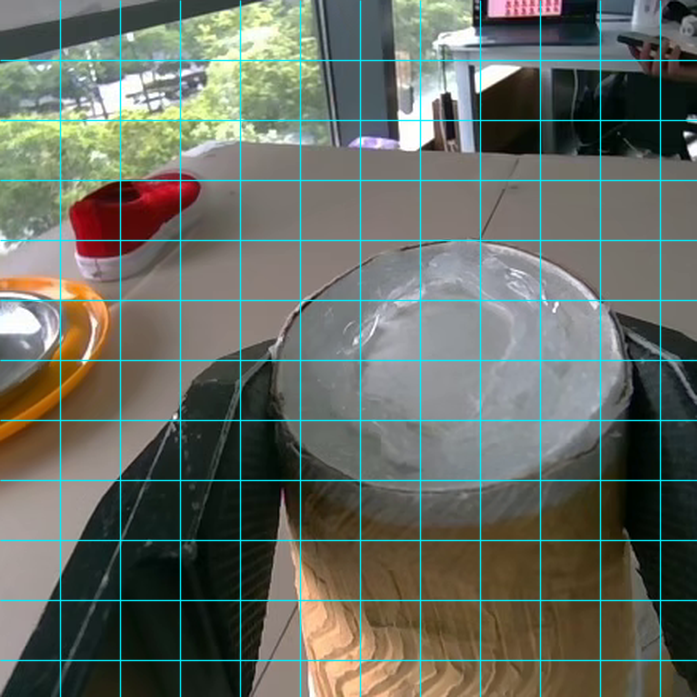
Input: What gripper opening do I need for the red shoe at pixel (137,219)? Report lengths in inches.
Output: 3.4
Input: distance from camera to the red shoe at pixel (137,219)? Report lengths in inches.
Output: 21.4
